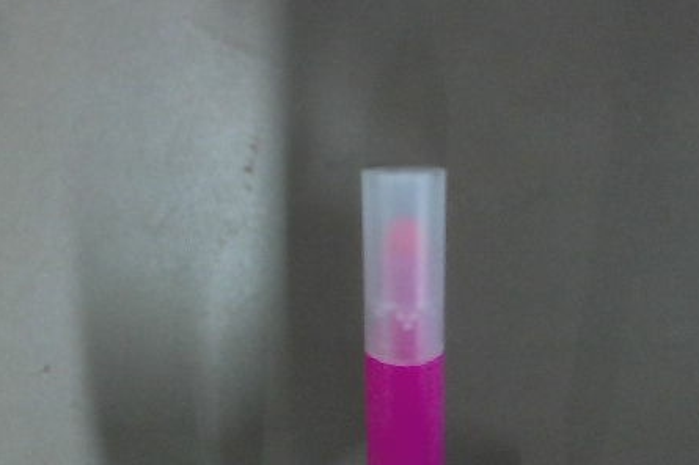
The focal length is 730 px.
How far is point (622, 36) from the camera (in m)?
0.136
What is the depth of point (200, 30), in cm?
13.3
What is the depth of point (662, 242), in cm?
14.5
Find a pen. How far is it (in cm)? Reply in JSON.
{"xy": [404, 437], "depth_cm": 14.0}
